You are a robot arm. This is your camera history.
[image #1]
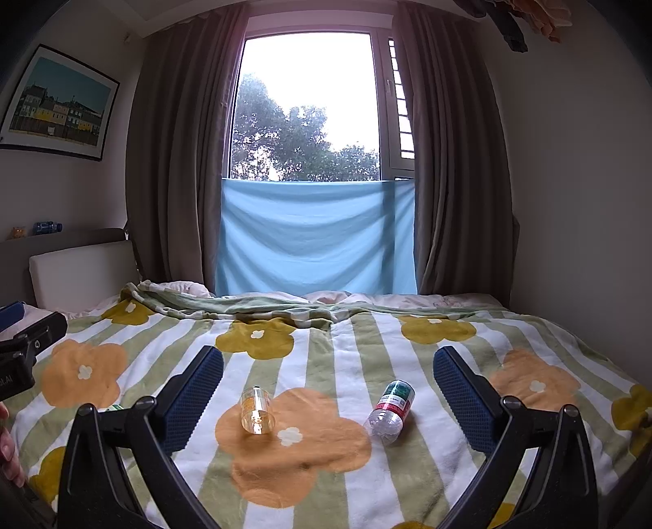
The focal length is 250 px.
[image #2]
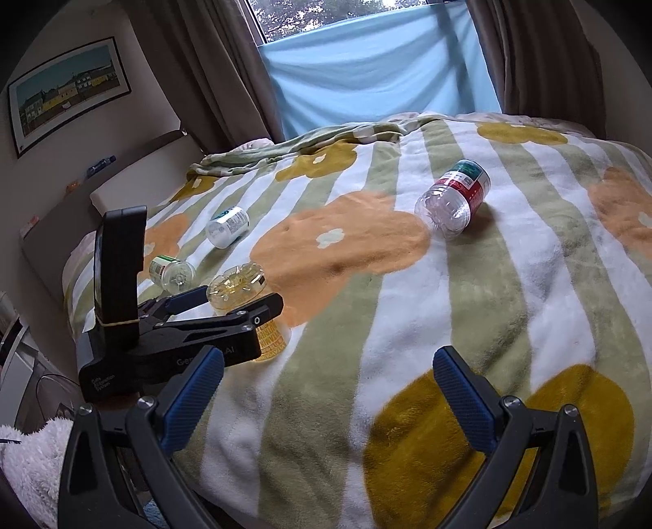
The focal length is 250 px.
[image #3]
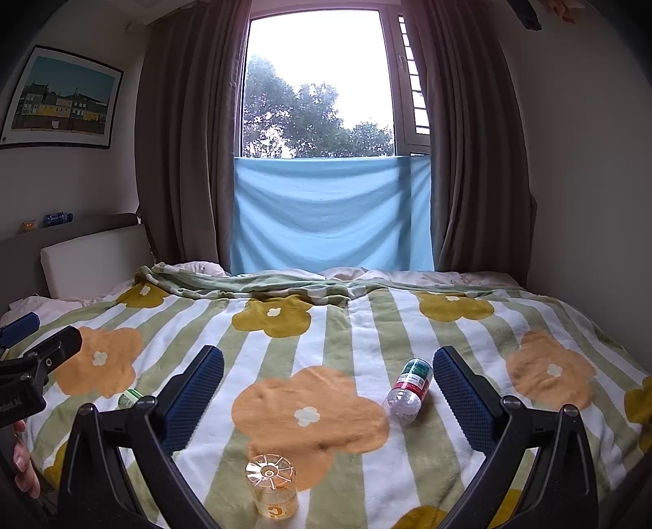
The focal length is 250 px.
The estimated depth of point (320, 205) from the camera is 126.7 centimetres.
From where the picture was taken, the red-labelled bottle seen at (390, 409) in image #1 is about 37.5 centimetres away.
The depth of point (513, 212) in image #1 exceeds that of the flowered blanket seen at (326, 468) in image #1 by 72.3 centimetres.
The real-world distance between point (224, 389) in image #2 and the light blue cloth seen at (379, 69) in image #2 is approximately 129.3 centimetres.
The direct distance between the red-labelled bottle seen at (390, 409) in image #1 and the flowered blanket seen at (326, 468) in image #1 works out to 14.7 centimetres.
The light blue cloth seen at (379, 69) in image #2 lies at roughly 84.2 centimetres from the camera.
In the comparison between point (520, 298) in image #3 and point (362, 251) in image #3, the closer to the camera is point (520, 298) in image #3.
